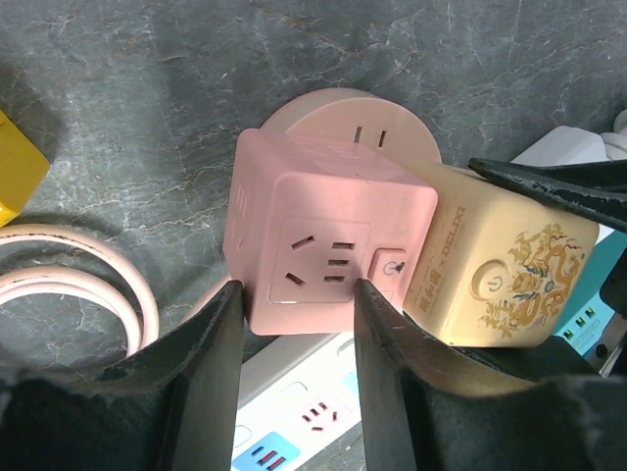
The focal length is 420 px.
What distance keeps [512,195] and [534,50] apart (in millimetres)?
146

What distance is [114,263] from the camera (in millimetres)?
199

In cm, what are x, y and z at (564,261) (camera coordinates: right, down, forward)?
(8.8, 0.9, 15.0)

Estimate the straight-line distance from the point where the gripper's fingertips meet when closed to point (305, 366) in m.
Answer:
0.105

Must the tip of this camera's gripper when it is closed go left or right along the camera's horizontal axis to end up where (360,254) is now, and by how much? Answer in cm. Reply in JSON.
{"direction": "right", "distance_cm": 2.1}

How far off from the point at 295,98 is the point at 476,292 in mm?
121

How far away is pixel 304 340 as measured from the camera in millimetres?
240

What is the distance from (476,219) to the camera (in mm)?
133

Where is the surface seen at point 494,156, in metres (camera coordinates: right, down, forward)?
(0.109, -0.048, 0.257)

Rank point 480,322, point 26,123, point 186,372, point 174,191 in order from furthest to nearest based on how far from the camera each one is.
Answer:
point 174,191
point 26,123
point 480,322
point 186,372

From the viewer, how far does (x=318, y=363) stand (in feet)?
0.793

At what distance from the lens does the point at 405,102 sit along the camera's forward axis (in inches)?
8.75

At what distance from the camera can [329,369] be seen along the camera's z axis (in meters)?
0.246

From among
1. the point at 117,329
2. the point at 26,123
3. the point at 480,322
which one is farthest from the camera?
the point at 117,329

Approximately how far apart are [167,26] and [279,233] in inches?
4.26

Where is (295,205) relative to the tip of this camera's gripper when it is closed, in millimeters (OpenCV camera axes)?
(0, -28, -24)

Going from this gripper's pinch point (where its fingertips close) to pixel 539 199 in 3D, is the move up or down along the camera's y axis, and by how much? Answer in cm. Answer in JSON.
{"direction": "up", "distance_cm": 3.1}

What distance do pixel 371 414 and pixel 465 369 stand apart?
3.3cm

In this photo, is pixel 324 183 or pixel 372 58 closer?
pixel 324 183

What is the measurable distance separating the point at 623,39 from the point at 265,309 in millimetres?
269

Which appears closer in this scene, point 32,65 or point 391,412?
point 391,412

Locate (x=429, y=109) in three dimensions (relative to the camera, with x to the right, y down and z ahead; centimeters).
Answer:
(6.2, -6.8, 22.9)

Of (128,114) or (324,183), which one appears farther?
(128,114)

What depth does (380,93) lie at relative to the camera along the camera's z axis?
8.48 inches

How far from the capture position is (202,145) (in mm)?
197

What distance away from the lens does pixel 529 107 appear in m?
0.250

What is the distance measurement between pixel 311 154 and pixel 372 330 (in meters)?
0.070
